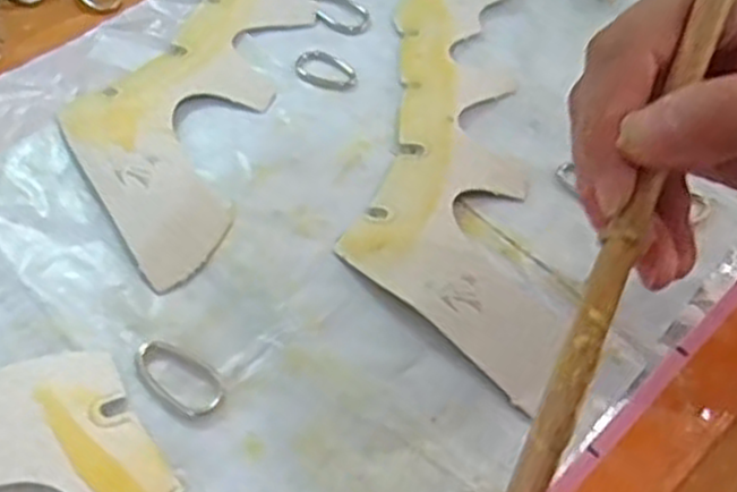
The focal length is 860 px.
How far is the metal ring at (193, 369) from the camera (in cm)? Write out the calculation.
Opposite edges: (139, 347), (217, 408)
Real span ≈ 3.4 cm
Apparent span = √((217 - 139)² + (408 - 347)²) = 99 px
Depth = focal length × real span / apparent span = 860 × 3.4 / 99 = 29.5 cm
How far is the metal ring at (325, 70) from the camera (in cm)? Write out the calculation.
Opposite edges: (296, 59), (355, 83)
Real span ≈ 2.9 cm
Apparent span = √((355 - 296)² + (83 - 59)²) = 64 px
Depth = focal length × real span / apparent span = 860 × 2.9 / 64 = 39.0 cm
